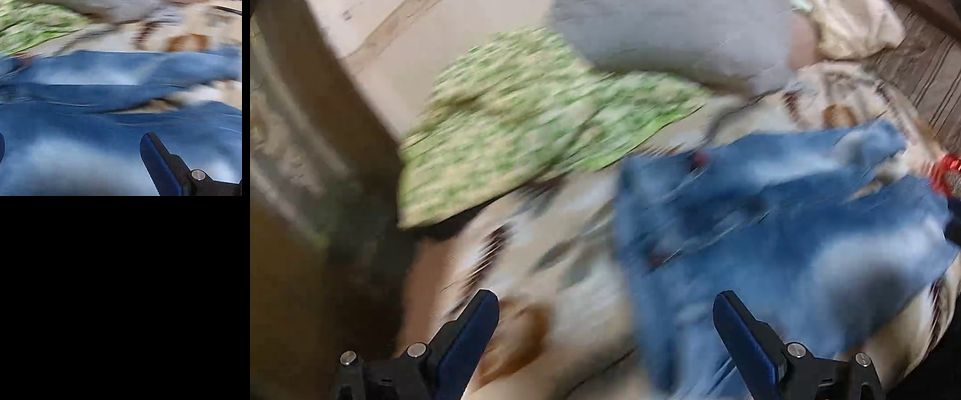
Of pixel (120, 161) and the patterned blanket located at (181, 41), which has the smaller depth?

Pixel (120, 161).

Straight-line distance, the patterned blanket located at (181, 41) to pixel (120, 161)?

32.5 centimeters.

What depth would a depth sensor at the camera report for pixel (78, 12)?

56.1 centimeters.

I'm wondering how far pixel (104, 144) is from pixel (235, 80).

26.0 centimeters.

